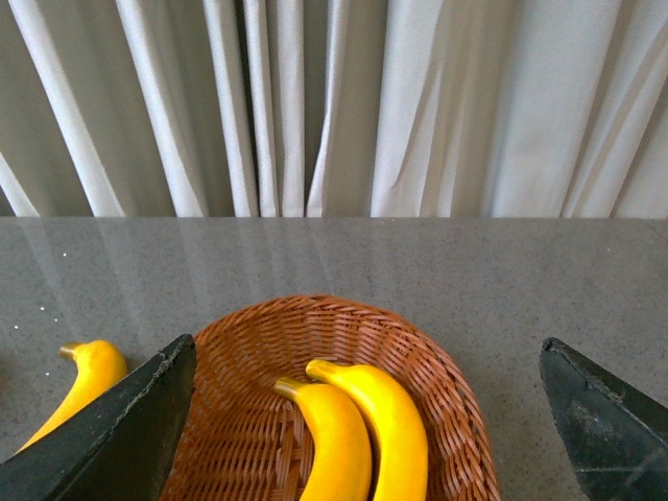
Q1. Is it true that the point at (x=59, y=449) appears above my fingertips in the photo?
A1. nope

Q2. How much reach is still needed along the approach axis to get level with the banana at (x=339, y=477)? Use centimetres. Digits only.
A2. 7.5

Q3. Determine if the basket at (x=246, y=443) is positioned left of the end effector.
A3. yep

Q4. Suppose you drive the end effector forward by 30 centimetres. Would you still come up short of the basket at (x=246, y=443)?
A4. nope

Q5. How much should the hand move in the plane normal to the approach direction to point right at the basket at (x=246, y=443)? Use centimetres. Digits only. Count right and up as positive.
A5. (-7.7, -21.9)

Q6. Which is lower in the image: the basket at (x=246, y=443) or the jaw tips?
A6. the basket at (x=246, y=443)

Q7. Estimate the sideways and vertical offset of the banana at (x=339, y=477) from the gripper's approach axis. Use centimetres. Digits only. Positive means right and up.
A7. (-0.5, -17.4)

